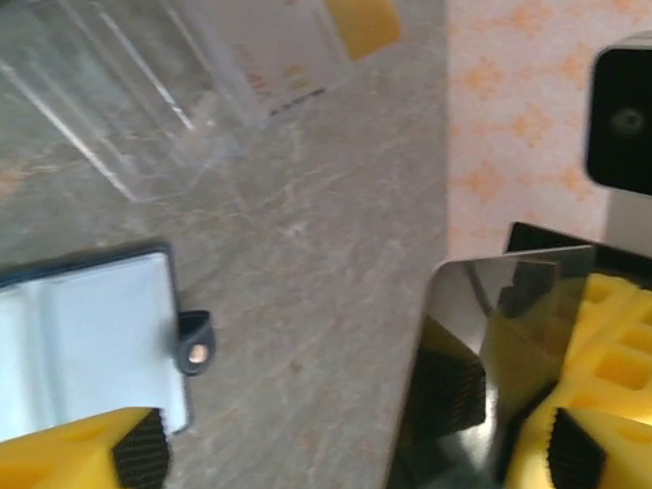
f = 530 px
Comparing how far the spot at 375,16 and the dark card at pixel 465,431 are from the camera, the nearer is the dark card at pixel 465,431.
In this image, the depth of the spot at 431,239 is roughly 25.2 inches.
The dark card at pixel 465,431 and the spot at 347,6 sit about 7.8 inches from each other.
Of the spot at 600,70 and the spot at 446,250, the shallower in depth is the spot at 600,70.
From the viewpoint of this photo, the spot at 347,6 is 9.1 inches away.
From the viewpoint of this photo, the spot at 50,447 is 3.0 inches away.
From the spot at 375,16 to the spot at 524,3 it is 21.0 inches.
